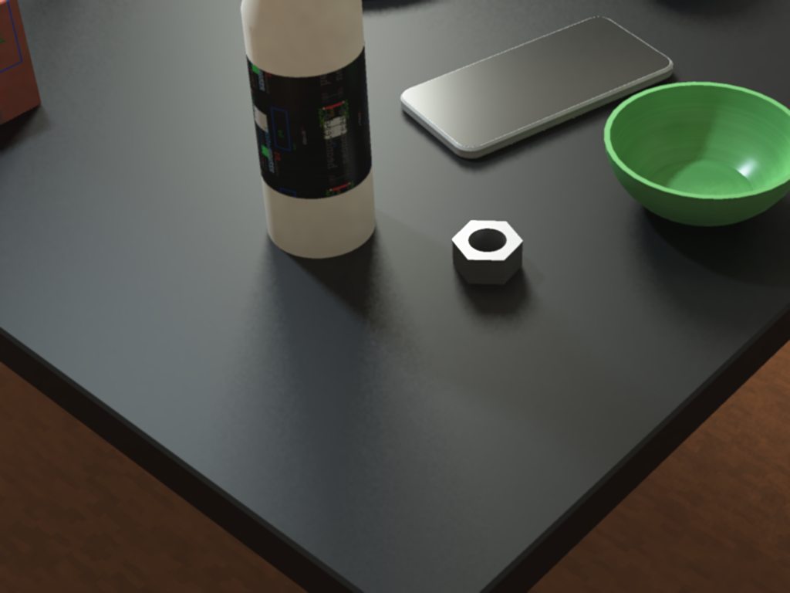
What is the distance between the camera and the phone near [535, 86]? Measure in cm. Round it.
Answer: 92cm.
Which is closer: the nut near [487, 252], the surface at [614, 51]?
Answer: The nut near [487, 252].
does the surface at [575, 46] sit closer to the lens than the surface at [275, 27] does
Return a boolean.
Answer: False
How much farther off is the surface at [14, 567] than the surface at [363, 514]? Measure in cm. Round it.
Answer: 102cm.
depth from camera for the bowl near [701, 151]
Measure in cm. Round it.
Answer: 86cm.
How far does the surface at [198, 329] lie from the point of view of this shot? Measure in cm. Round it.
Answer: 78cm.
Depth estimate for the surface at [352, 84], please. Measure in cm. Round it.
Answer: 76cm.
